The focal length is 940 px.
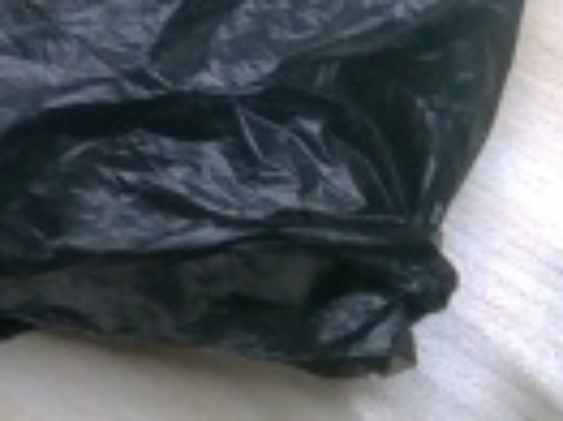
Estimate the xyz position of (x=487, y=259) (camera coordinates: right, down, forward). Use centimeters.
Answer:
(2.3, 0.6, 11.9)

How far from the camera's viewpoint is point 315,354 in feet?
0.329

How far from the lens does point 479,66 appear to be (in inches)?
4.73

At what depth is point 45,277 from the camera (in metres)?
0.097

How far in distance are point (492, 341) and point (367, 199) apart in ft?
0.073

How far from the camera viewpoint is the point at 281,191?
107 millimetres

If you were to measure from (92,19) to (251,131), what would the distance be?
2.6 cm

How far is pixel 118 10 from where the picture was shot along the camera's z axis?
11.9 cm

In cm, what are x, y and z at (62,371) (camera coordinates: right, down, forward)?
(-2.5, 1.8, 10.4)

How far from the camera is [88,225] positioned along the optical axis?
10.1 cm

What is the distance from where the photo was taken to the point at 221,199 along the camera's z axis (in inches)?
4.13

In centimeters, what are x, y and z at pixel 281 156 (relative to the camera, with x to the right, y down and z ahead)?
(0.0, -0.6, 10.9)

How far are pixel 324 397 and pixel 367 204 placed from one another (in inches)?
0.86

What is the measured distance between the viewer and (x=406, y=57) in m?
0.119

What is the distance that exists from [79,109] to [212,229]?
0.95 inches

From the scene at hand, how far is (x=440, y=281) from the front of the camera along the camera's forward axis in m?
0.102
